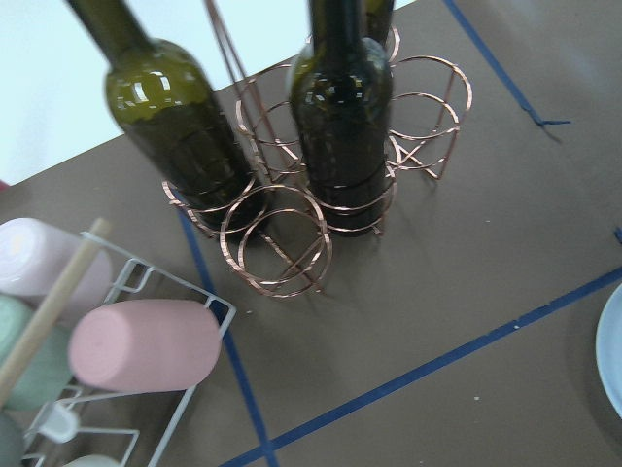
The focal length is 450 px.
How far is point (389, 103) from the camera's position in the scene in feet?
0.987

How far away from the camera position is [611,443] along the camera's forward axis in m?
0.397

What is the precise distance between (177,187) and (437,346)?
0.285 meters

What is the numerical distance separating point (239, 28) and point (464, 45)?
28.3 centimetres

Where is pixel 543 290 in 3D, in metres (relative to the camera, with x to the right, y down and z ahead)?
(0.228, 0.053, 0.444)

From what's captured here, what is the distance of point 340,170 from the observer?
0.347m

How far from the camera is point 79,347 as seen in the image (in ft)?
1.021

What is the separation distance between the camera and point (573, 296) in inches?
17.31

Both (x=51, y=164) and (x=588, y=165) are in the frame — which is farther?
(x=51, y=164)

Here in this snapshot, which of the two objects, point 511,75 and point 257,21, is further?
point 257,21

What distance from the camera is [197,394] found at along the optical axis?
45.0cm

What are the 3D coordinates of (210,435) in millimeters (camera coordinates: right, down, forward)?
(-98, 192, 437)

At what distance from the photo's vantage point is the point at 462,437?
1.353 ft

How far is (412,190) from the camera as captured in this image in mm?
492

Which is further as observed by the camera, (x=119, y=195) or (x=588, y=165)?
(x=119, y=195)

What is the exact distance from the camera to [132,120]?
29.9 centimetres

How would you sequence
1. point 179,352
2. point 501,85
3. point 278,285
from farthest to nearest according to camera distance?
1. point 501,85
2. point 278,285
3. point 179,352

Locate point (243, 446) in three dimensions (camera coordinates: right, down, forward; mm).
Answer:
(-65, 200, 431)

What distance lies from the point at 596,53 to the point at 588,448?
42.3 centimetres

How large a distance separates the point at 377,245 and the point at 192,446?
0.269 m

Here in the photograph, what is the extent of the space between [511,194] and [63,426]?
450 millimetres

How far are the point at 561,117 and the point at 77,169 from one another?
0.564m

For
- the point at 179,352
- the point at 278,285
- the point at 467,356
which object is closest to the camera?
the point at 179,352
